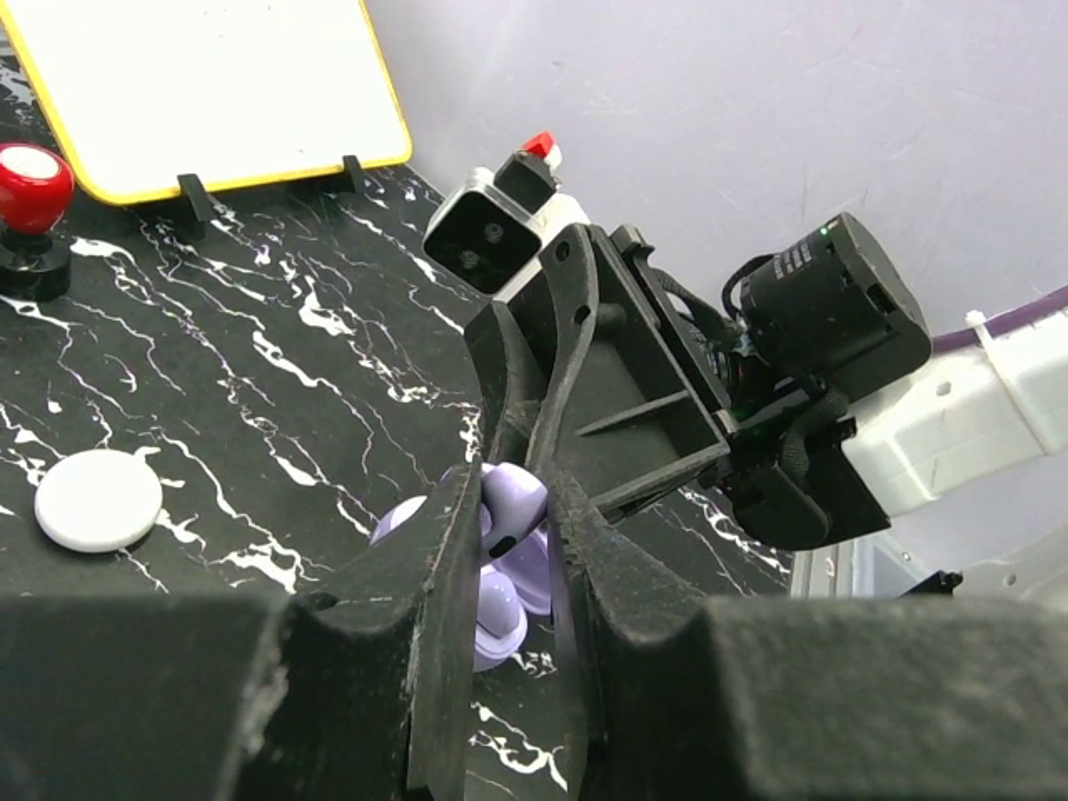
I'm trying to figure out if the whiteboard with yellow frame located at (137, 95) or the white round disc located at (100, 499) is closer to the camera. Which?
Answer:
It's the white round disc.
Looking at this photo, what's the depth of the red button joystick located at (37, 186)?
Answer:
30.9 centimetres or so.
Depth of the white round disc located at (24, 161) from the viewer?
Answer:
30.8 centimetres.
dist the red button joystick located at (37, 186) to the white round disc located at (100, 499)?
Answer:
Around 15.4 centimetres.
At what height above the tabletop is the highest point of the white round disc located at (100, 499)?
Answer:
Its top is 1.9 centimetres up.
